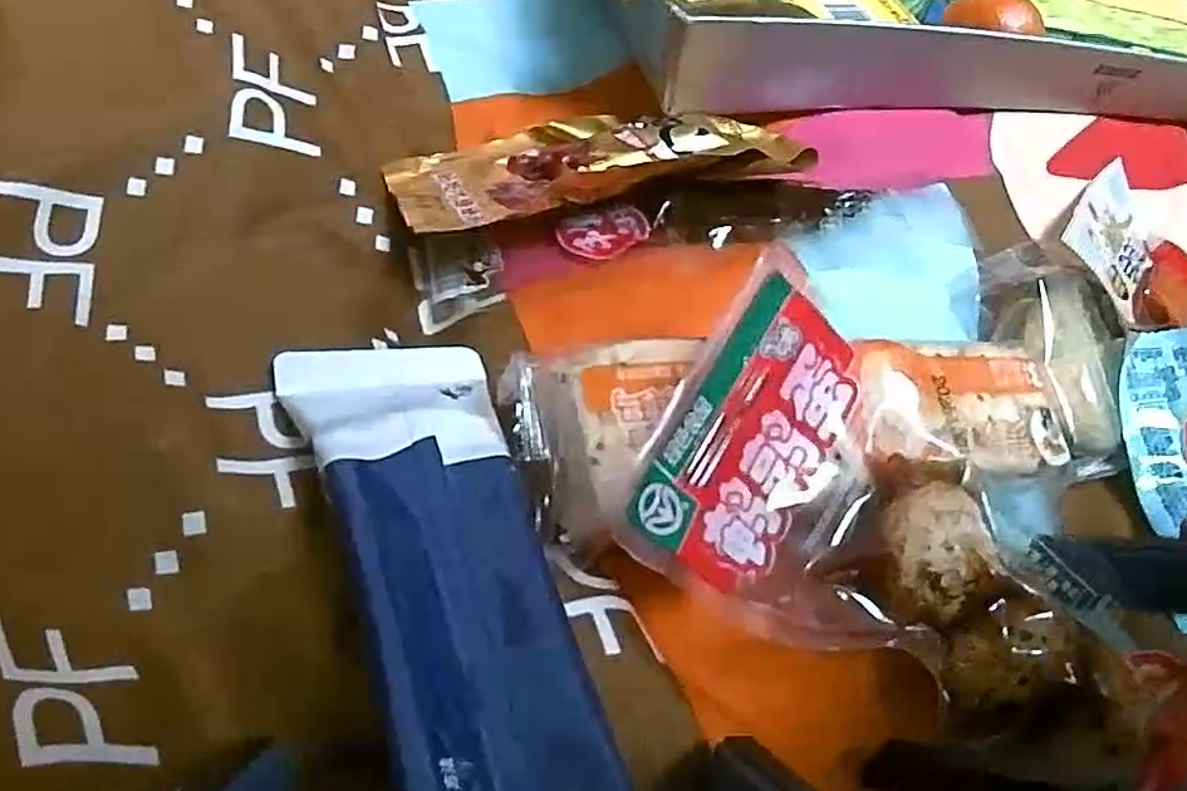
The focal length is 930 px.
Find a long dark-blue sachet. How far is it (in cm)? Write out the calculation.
Location: (491, 669)
Edges: (382, 707), (581, 654)
Size in pixels = sqrt((581 - 382)**2 + (707 - 654)**2) = 206 px
Actual size ~ 3.3 cm
Depth = focal length * actual size / size in pixels = 930 * 3.3 / 206 = 14.9 cm
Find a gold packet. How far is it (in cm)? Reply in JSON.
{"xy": [579, 167], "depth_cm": 21.8}
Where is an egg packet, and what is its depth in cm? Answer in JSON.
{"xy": [755, 468], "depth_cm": 16.3}
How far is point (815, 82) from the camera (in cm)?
23.4
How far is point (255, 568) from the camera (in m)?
0.17
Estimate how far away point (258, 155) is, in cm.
20.7
